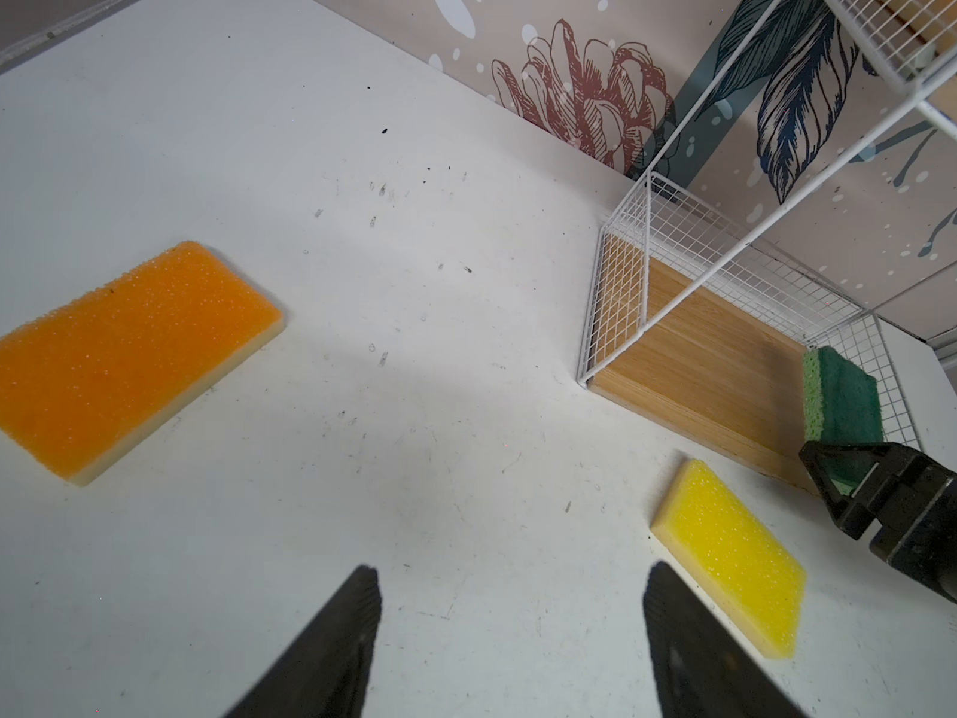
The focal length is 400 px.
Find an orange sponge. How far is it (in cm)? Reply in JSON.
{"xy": [88, 377], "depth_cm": 19.0}
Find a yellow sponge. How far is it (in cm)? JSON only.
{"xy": [718, 539], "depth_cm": 29.4}
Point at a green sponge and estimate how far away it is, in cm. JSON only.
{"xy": [841, 395], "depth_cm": 35.2}
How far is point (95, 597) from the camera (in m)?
0.17
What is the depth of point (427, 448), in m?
0.26
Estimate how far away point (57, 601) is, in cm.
16.8
